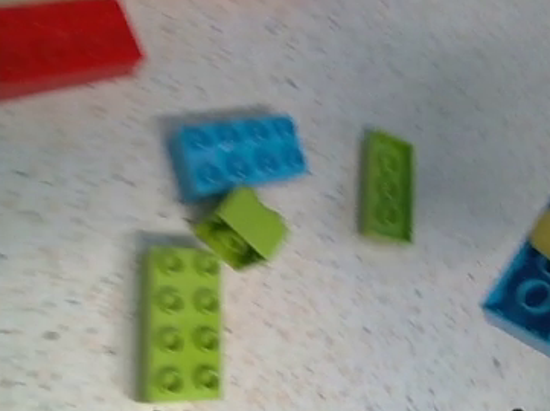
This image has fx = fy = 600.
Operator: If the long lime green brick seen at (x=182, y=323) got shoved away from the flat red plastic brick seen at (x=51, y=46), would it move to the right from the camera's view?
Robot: yes
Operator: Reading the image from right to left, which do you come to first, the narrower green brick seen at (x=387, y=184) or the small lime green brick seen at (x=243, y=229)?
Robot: the narrower green brick
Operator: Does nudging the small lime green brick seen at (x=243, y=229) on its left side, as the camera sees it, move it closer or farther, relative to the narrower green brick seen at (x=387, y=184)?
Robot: closer
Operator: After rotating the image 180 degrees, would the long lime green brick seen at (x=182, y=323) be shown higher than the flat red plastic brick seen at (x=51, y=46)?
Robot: yes
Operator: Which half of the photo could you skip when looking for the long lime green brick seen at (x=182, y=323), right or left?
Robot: right
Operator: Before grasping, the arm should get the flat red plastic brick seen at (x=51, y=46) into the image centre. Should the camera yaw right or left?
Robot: left
